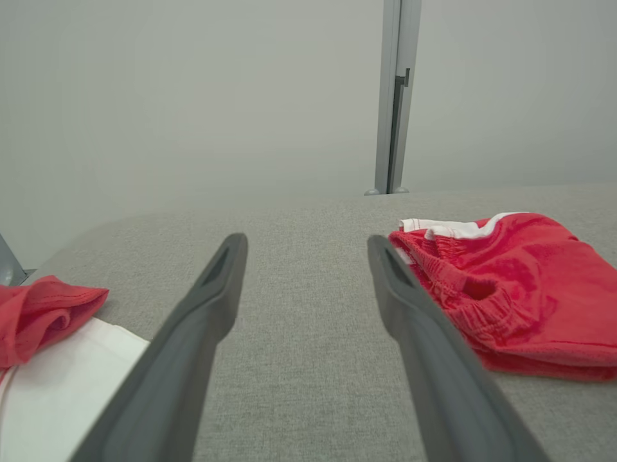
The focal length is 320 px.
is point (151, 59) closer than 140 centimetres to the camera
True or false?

true

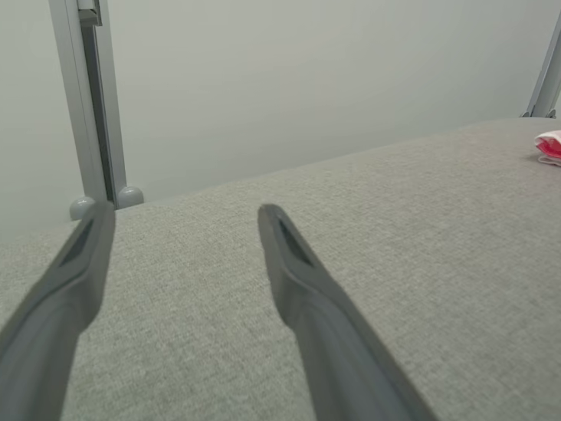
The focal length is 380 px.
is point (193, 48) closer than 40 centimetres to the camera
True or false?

false

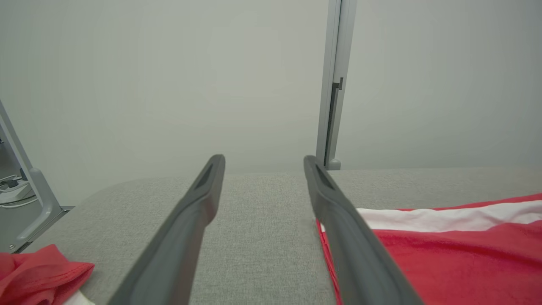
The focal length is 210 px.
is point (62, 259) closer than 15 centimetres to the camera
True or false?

false

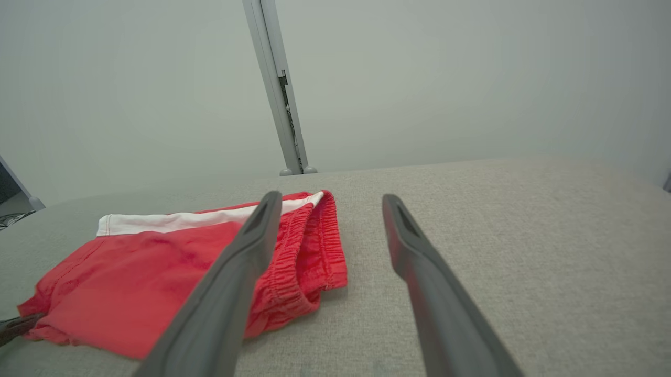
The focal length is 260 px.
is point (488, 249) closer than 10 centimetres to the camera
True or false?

false

